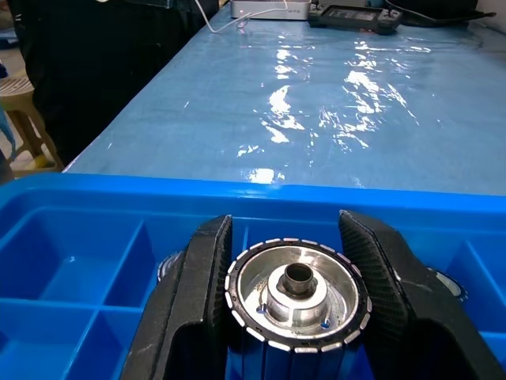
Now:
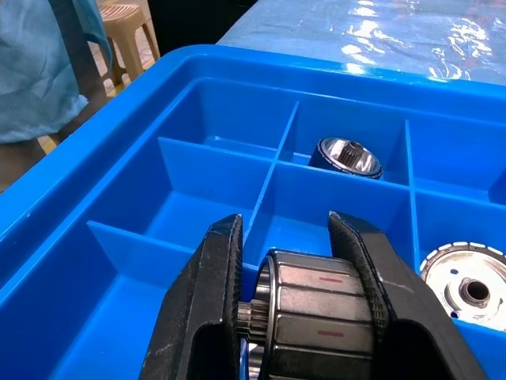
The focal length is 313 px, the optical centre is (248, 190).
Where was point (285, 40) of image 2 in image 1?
[169, 125]
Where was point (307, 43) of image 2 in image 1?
[190, 127]
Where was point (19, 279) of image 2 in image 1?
out of view
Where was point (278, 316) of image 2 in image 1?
moved
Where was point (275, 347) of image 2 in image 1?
moved
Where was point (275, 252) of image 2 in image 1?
on the gripper
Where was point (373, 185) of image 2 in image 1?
hidden
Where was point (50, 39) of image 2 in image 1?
out of view
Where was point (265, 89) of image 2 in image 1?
[107, 212]
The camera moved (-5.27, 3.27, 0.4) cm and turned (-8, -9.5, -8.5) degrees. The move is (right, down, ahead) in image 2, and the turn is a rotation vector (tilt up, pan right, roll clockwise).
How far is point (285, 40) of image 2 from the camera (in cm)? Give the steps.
Same point in image 1: (169, 125)
Lens distortion: small
Corrected for the turn = (169, 125) rotated by (8, 9.5, 8.5) degrees = (234, 73)
Parallax in x = 234 - 285 = -51 px
Pixels from centre = 234 - 248 = -14 px
Depth = (focal length × move right - pixels from centre × move ahead) / parallax = (313 × (-5.27) - (-14) × 0.4) / (-51) = (-1649.51 - (-5.6)) / (-51) = -1643.91 / (-51) = 32.2 cm
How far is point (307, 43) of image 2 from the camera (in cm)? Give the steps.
Same point in image 1: (190, 127)
Lens distortion: small
Corrected for the turn = (190, 127) rotated by (8, 9.5, 8.5) degrees = (255, 77)
Parallax in x = 255 - 307 = -52 px
Pixels from centre = 255 - 248 = 7 px
Depth = (focal length × move right - pixels from centre × move ahead) / parallax = (313 × (-5.27) - 7 × 0.4) / (-52) = (-1649.51 - 2.8) / (-52) = -1652.31 / (-52) = 31.8 cm
